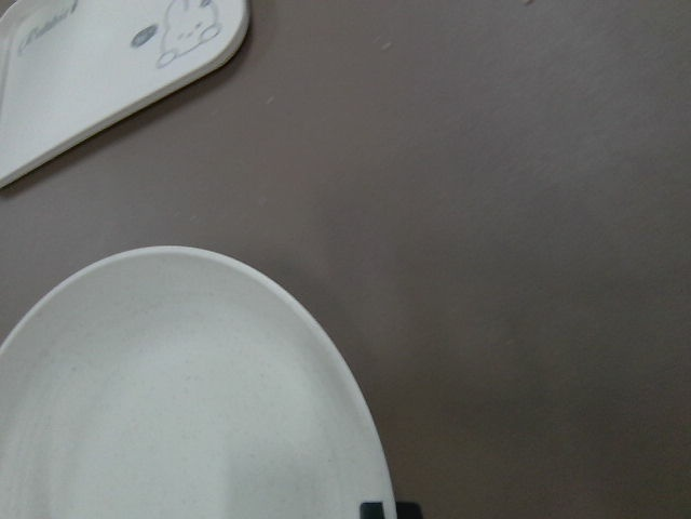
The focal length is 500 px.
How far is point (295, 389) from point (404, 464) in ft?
0.189

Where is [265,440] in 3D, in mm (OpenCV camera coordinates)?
(-32, 72, 197)

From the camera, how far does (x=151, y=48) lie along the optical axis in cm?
37.0

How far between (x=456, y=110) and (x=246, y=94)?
0.140 m

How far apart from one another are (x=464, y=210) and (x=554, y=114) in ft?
0.189

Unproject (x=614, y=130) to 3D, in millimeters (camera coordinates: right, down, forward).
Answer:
(112, -53, 209)

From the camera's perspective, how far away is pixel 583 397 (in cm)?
18.6

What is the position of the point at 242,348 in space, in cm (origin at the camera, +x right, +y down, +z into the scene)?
(-4.3, 3.7, 20.4)

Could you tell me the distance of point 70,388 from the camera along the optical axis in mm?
225

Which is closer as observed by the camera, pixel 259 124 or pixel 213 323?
pixel 213 323

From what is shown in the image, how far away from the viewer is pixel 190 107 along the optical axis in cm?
33.6

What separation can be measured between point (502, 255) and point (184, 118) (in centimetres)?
23.4

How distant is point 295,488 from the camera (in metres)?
0.189

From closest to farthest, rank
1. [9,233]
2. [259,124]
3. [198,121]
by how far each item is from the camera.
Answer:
[259,124], [198,121], [9,233]

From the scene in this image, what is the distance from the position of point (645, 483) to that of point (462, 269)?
4.00 inches

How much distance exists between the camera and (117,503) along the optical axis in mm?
218

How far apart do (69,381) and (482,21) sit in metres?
0.263

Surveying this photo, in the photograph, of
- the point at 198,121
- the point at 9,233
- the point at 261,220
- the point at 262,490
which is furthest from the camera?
the point at 9,233

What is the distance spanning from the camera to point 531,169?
22.0cm

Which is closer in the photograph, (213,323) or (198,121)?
(213,323)

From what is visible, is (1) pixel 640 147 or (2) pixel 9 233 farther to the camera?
(2) pixel 9 233

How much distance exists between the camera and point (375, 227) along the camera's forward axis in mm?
246

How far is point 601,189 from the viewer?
20.4 centimetres
